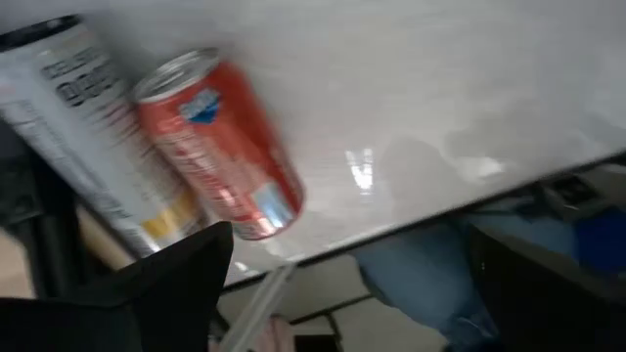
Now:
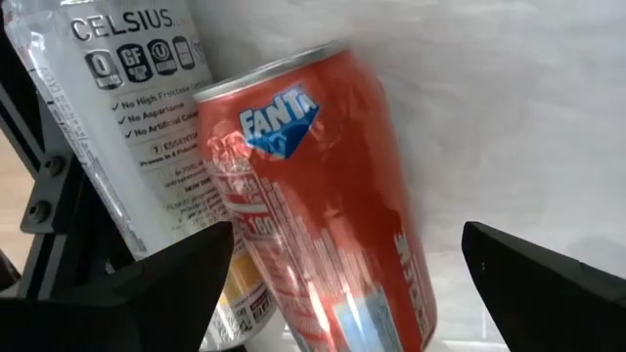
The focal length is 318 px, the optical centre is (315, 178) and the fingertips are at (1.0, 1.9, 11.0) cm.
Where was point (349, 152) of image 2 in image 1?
[240, 113]
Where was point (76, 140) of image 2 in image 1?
[50, 144]
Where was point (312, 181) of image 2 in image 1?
[222, 132]
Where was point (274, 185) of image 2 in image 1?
[206, 139]
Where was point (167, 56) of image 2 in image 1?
[104, 76]
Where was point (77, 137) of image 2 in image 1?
[53, 142]
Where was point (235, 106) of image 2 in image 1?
[173, 102]
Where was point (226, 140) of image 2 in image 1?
[173, 121]
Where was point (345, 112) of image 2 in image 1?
[235, 94]
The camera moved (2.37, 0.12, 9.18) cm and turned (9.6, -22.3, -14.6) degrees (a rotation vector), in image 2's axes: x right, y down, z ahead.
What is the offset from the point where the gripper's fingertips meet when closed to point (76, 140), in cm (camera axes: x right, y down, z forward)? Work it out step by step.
In image 1: (50, 144)
Lens distortion: small
Corrected for the turn = (50, 144) rotated by (-9.6, 22.3, 14.6) degrees = (223, 160)
Shift in x = 223 − 76 = 147 px
Pixels from centre = 223 − 315 = -92 px
Depth = (focal length × move right − pixels from centre × move ahead) / shift = (318 × 2.37 − (-92) × 9.18) / 147 = (753.66 − (-844.56)) / 147 = 1598.22 / 147 = 10.9 cm
Right of the camera = (x − centre x) × depth / focal length = (76 − 315) × 10.9 / 318 = -8.2 cm
Down from the camera = (y − centre y) × depth / focal length = (140 − 178) × 10.9 / 318 = -1.3 cm
From the fingertips = (right, down, depth) − fingertips = (-8.2, -1.3, 10.9) − (1.0, 1.9, 11.0) = (-9.2, -3.2, -0.1) cm
Would the fingertips close on that exact spot? no
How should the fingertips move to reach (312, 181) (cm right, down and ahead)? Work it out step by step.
In image 1: (222, 132)
Lens distortion: small
Corrected for the turn = (222, 132) rotated by (-9.6, 22.3, 14.6) degrees = (355, 181)
Shift in x = 355 − 312 = 43 px
Pixels from centre = 355 − 315 = 40 px
Depth = (focal length × move right − pixels from centre × move ahead) / shift = (318 × 2.37 − 40 × 9.18) / 43 = (753.66 − 367.2) / 43 = 386.46 / 43 = 9.0 cm
Right of the camera = (x − centre x) × depth / focal length = (312 − 315) × 9.0 / 318 = -0.1 cm
Down from the camera = (y − centre y) × depth / focal length = (181 − 178) × 9.0 / 318 = 0.1 cm
From the fingertips = (right, down, depth) − fingertips = (-0.1, 0.1, 9.0) − (1.0, 1.9, 11.0) = (-1.1, -1.8, -2.0) cm
Would the fingertips close on that exact spot? no
